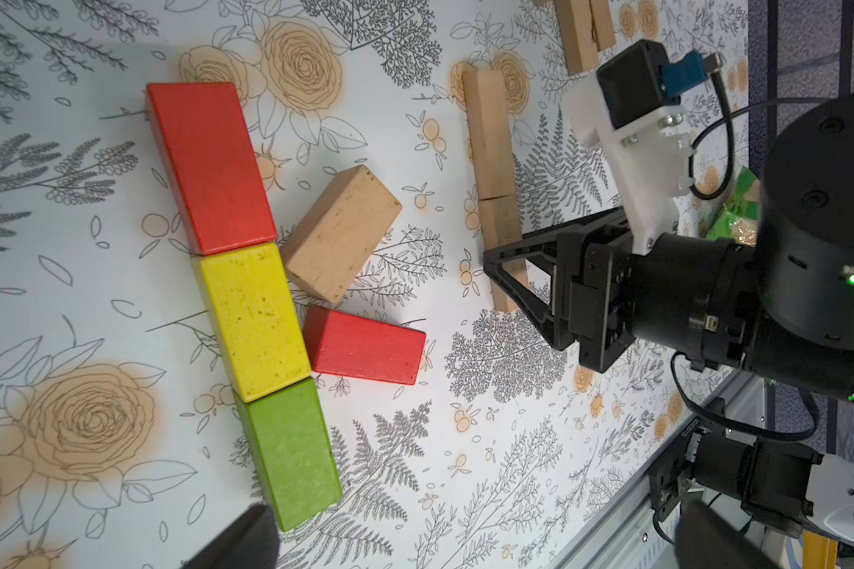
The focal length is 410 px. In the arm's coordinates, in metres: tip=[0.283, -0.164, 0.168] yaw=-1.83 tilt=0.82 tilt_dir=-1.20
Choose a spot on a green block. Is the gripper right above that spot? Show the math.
Green block: pixel (295, 452)
Going straight down, the gripper lands at: (297, 404)
Error right in the picture: about -0.002 m
Error up in the picture: about -0.021 m
Picture right, in the arm's axes = (cos(yaw), sin(yaw)) = (cos(-1.83), sin(-1.83)) = (-0.256, -0.967)
Picture up, in the arm's axes = (-sin(yaw), cos(yaw)) = (0.967, -0.256)
Move = error right * picture right + error up * picture up = -0.002 * (-0.256, -0.967) + (-0.021) * (0.967, -0.256) = (-0.020, 0.007) m
Target = tip + move = (0.283, -0.164) + (-0.020, 0.007) = (0.263, -0.157) m
Distance to move = sqrt((-0.020)^2 + 0.007^2) = 0.021 m
Lined up (within 0.02 m)? 0.021 >= 0.02, so no
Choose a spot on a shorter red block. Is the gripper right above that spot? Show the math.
Shorter red block: pixel (364, 348)
Going straight down, the gripper lands at: (297, 404)
Error right in the picture: about 0.032 m
Error up in the picture: about 0.020 m
Picture right, in the arm's axes = (cos(yaw), sin(yaw)) = (cos(-1.83), sin(-1.83)) = (-0.256, -0.967)
Picture up, in the arm's axes = (-sin(yaw), cos(yaw)) = (0.967, -0.256)
Move = error right * picture right + error up * picture up = 0.032 * (-0.256, -0.967) + 0.020 * (0.967, -0.256) = (0.011, -0.036) m
Target = tip + move = (0.283, -0.164) + (0.011, -0.036) = (0.294, -0.200) m
Distance to move = sqrt(0.011^2 + (-0.036)^2) = 0.038 m
Lined up (within 0.02 m)? 0.038 >= 0.02, so no
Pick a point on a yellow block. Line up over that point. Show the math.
Yellow block: pixel (253, 320)
Going straight down, the gripper lands at: (297, 404)
Error right in the picture: about -0.018 m
Error up in the picture: about 0.037 m
Picture right, in the arm's axes = (cos(yaw), sin(yaw)) = (cos(-1.83), sin(-1.83)) = (-0.256, -0.967)
Picture up, in the arm's axes = (-sin(yaw), cos(yaw)) = (0.967, -0.256)
Move = error right * picture right + error up * picture up = -0.018 * (-0.256, -0.967) + 0.037 * (0.967, -0.256) = (0.040, 0.008) m
Target = tip + move = (0.283, -0.164) + (0.040, 0.008) = (0.323, -0.156) m
Distance to move = sqrt(0.040^2 + 0.008^2) = 0.041 m
Lined up before moving (within 0.02 m)? 0.041 >= 0.02, so no
